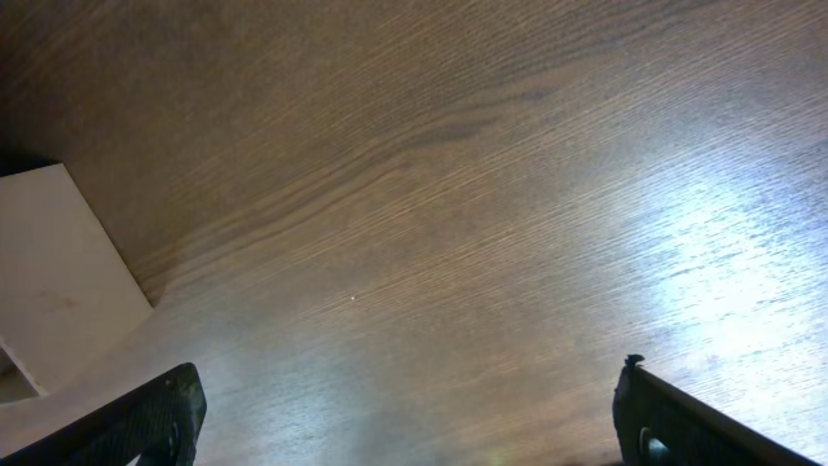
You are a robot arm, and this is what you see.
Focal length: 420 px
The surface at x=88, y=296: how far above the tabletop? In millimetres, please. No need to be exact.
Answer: Its height is 43 millimetres.
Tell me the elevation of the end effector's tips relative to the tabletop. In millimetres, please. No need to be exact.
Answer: I'd estimate 201 millimetres.
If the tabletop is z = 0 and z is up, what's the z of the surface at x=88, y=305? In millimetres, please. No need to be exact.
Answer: Its height is 47 millimetres.
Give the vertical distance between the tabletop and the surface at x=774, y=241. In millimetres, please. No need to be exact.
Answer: Its height is 0 millimetres.
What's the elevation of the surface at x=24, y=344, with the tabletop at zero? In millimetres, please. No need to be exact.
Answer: Its height is 94 millimetres.
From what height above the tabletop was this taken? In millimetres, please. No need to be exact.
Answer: The camera is at 275 millimetres.
